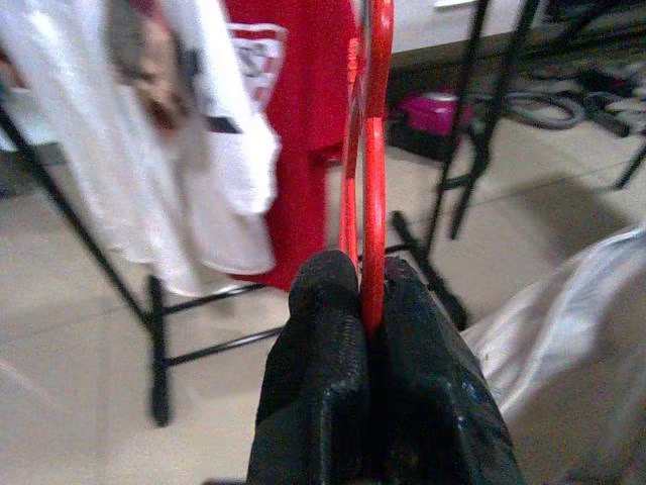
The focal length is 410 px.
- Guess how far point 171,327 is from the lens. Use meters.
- It's roughly 0.890 m from the lens.
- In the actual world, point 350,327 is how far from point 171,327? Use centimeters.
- Around 90.7 cm.
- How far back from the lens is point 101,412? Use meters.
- The camera is 0.775 m from point 101,412.
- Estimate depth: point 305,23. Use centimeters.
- The depth is 43.9 cm.
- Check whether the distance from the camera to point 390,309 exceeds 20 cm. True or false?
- False.
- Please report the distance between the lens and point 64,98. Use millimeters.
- Looks like 458 mm.
